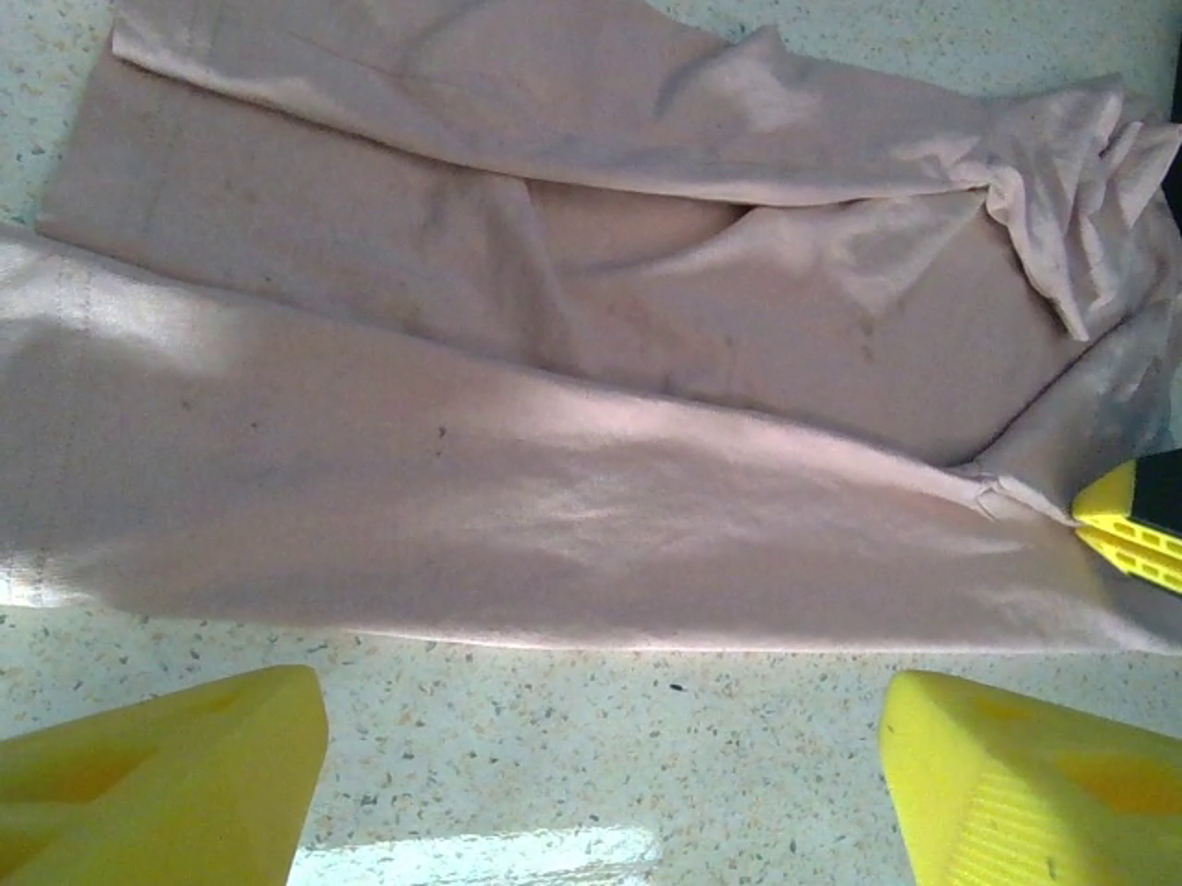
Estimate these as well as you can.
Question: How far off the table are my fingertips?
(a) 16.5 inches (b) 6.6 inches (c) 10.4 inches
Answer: (b) 6.6 inches

